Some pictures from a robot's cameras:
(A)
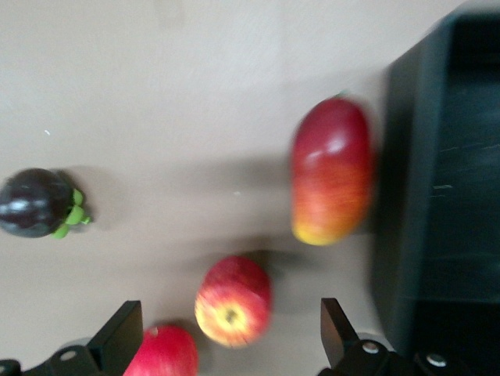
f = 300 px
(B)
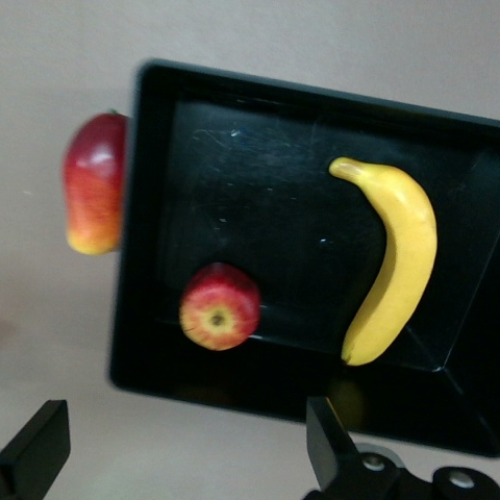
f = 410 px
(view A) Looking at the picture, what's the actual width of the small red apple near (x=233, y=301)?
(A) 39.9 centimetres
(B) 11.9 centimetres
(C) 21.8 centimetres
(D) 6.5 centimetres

(D)

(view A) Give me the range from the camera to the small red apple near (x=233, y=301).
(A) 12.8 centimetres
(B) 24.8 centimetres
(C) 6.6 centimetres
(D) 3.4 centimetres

(B)

